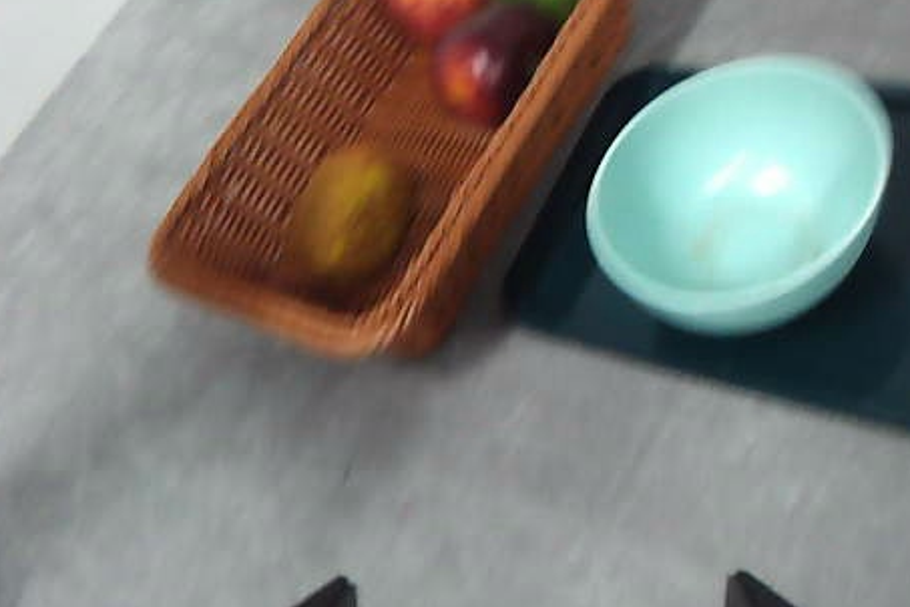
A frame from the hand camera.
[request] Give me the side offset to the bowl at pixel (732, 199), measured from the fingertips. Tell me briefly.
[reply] From here, 8.9 cm right.
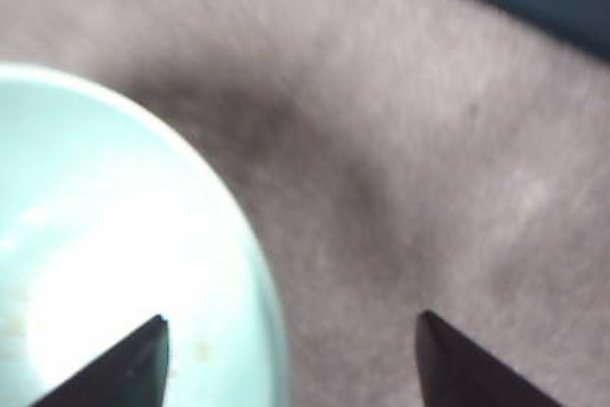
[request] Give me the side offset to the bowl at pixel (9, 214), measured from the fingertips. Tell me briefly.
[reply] From here, 7.4 cm left.
